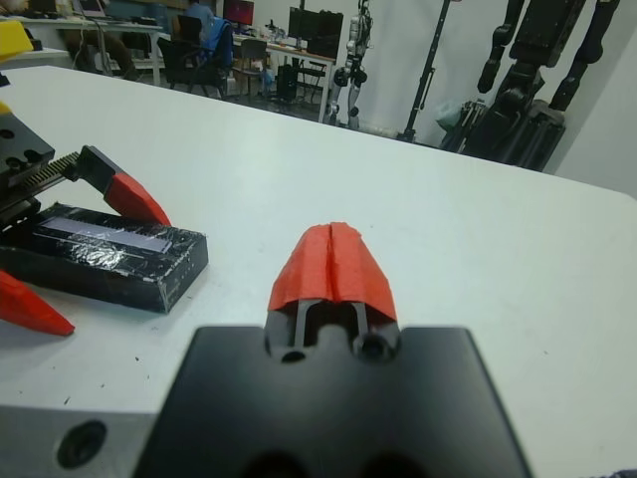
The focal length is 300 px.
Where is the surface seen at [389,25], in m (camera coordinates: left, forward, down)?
(-0.546, 2.616, -2.060)

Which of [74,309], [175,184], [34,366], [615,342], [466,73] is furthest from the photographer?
[466,73]

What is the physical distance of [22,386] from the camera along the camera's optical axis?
0.388 feet

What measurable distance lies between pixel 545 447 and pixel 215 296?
18.7 cm

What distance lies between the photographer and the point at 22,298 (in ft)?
0.40

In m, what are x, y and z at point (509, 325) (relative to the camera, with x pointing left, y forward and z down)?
(-0.123, 0.201, 0.046)

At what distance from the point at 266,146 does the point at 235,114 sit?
0.14 metres

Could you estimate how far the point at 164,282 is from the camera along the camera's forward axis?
0.15m

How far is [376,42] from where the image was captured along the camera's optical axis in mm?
2717

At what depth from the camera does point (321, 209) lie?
0.28m

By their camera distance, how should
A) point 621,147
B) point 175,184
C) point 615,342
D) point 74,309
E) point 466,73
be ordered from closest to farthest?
point 74,309 → point 615,342 → point 175,184 → point 621,147 → point 466,73

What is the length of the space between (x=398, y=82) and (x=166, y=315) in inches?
125.74

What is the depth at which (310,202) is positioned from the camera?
0.29 m

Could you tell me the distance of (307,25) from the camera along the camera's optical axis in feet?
8.39

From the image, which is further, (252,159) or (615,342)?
(252,159)

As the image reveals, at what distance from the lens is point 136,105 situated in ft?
1.40

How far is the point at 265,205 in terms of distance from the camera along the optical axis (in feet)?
0.88

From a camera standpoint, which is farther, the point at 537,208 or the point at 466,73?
the point at 466,73

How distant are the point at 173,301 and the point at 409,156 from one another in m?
0.41

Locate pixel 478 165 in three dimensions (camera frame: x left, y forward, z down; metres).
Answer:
(-0.244, 0.482, -0.149)

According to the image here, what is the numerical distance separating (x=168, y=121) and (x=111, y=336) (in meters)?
0.35

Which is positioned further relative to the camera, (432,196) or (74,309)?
(432,196)

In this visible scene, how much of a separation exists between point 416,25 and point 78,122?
3022mm
